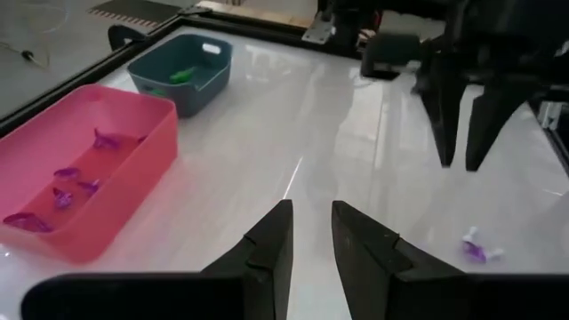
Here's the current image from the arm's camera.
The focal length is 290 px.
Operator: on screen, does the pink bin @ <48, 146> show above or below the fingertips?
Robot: above
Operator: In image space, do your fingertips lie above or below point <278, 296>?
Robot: above
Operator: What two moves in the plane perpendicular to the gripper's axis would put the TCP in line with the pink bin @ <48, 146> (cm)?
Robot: left 26.9 / down 3.3
